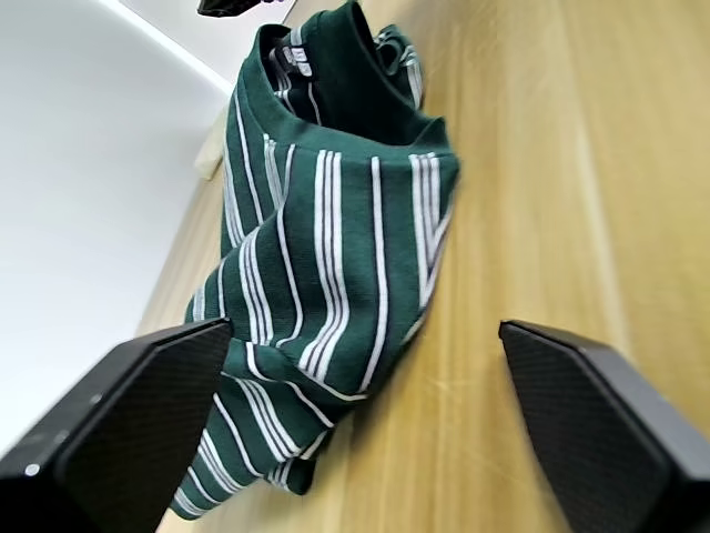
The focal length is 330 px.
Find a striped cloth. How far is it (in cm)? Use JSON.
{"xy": [341, 177], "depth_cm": 14.3}
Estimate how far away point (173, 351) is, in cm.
7.1
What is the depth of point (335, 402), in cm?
13.7
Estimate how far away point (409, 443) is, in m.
0.128
